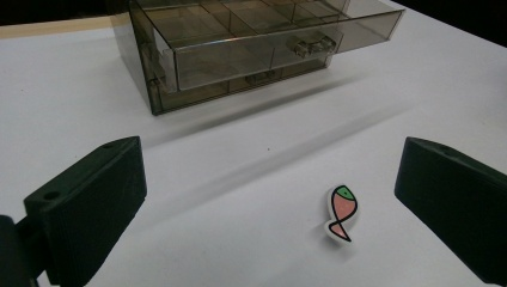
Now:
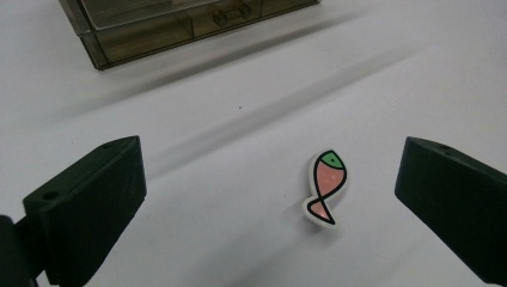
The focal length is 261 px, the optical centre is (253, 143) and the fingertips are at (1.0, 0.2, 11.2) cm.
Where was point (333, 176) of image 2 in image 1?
[347, 205]
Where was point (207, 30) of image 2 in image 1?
[239, 86]
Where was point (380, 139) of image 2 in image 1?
[383, 178]
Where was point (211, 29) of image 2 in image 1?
[241, 86]
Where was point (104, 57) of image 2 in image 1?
[160, 106]
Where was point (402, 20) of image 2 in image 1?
[395, 83]
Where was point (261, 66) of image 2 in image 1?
[283, 116]
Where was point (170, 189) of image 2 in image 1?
[216, 212]
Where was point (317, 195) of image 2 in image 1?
[335, 219]
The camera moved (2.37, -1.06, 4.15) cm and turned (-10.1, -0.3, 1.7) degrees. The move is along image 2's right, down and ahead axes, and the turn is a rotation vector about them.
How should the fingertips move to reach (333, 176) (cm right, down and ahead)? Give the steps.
Match in image 1: (347, 205)
Lens distortion: small
Corrected for the turn = (347, 205) rotated by (10.1, 0.3, -1.7) degrees = (347, 155)
Parallax in y = 155 − 176 = -21 px
Pixels from centre = 155 − 143 = 12 px
Depth = (focal length × move down − pixels from centre × move ahead) ÷ parallax = (261 × (-1.06) − 12 × 4.15) ÷ (-21) = (-276.66 − 49.8) ÷ (-21) = -326.46 ÷ (-21) = 15.5 cm
Right of the camera = (x − centre x) × depth ÷ focal length = (333 − 253) × 15.5 ÷ 261 = 4.8 cm
Down from the camera = (y − centre y) × depth ÷ focal length = (176 − 143) × 15.5 ÷ 261 = 2.0 cm
Offset = (right, down, depth) − fingertips = (4.8, 2.0, 15.5) − (1.0, 0.2, 11.2) = (3.8, 1.8, 4.3) cm
Between the fingers? no
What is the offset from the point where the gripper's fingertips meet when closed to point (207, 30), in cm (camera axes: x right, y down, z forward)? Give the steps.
Match in image 1: (239, 86)
Lens distortion: small
Corrected for the turn = (239, 86) rotated by (10.1, 0.3, -1.7) degrees = (237, 36)
Parallax in x = 237 − 207 = 30 px
Pixels from centre = 237 − 253 = -16 px
Depth = (focal length × move right − pixels from centre × move ahead) ÷ parallax = (261 × 2.37 − (-16) × 4.15) ÷ 30 = (618.57 − (-66.4)) ÷ 30 = 684.97 ÷ 30 = 22.8 cm
Right of the camera ≈ -4.1 cm
Down from the camera ≈ -10.0 cm
Offset = (right, down, depth) − fingertips = (-4.1, -10.0, 22.8) − (1.0, 0.2, 11.2) = (-5.1, -10.2, 11.6) cm
Between the fingers? no
